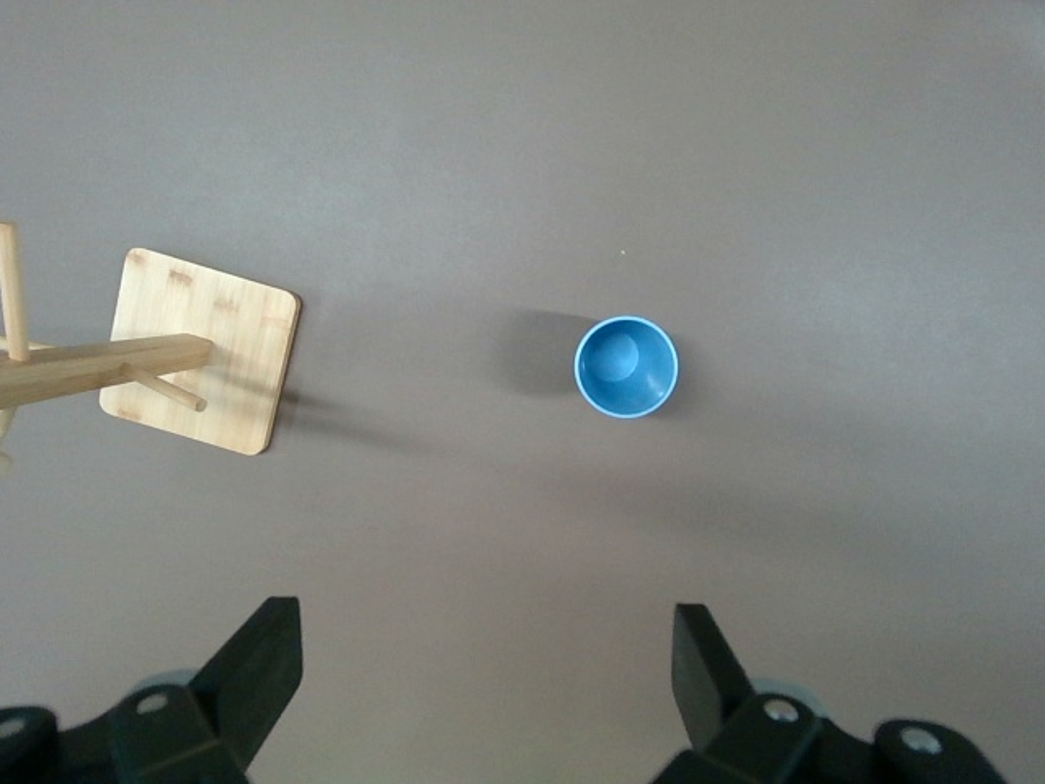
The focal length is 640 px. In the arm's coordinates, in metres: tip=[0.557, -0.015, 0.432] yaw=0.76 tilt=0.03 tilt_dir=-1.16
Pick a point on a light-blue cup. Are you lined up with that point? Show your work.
Light-blue cup: at (626, 366)
Spot straight below the gripper: (522, 410)
Error right in the image ≈ 0.096 m
Error up in the image ≈ 0.040 m
Image right, in the arm's axes = (cos(yaw), sin(yaw)) = (cos(0.76), sin(0.76)) = (0.725, 0.689)
Image up, in the arm's axes = (-sin(yaw), cos(yaw)) = (-0.689, 0.725)
Move = error right * image right + error up * image up = 0.096 * (0.725, 0.689) + 0.040 * (-0.689, 0.725) = (0.042, 0.095) m
New position = tip + move = (0.557, -0.015) + (0.042, 0.095) = (0.599, 0.080) m
Length of the move = sqrt(0.042^2 + 0.095^2) = 0.104 m
Lined up (within 0.02 m)? 0.104 >= 0.02, so no
